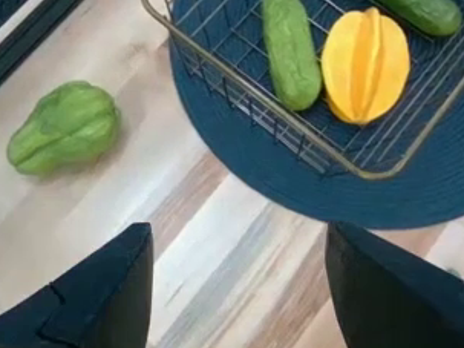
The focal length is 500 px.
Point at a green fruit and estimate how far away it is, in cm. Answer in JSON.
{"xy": [68, 132], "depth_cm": 41.0}
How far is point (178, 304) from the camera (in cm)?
41.9
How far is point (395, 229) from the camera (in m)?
0.427
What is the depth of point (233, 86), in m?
0.467
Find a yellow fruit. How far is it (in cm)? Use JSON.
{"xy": [366, 51], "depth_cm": 40.9}
